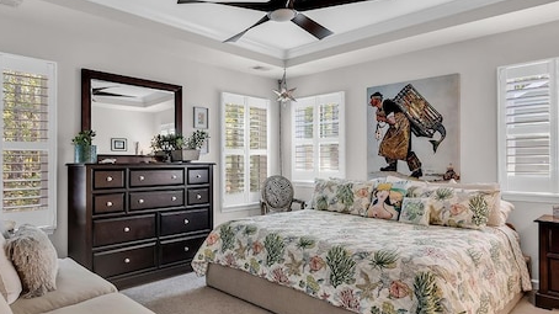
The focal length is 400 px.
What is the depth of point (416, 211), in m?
3.693
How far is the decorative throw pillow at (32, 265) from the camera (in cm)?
213.5
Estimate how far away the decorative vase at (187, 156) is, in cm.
454.9
